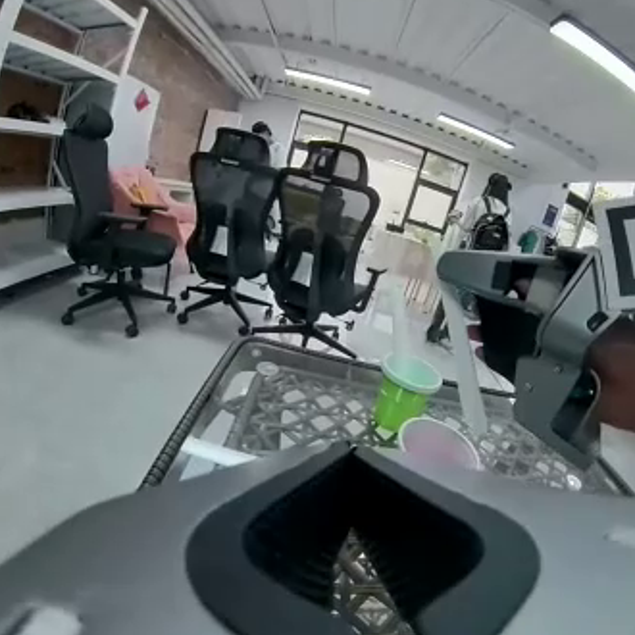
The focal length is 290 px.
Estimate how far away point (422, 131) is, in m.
4.491
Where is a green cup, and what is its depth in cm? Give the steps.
Location: (410, 380)
Opposite edges: (379, 393), (426, 401)
Span in the image = √((426 - 379)² + (401 - 393)²) = 48 px
Real span ≈ 5.6 cm
Distance = focal length · real span / span in the image = 290 · 5.6 / 48 = 33.8 cm
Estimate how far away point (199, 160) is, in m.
1.325
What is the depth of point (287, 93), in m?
4.291
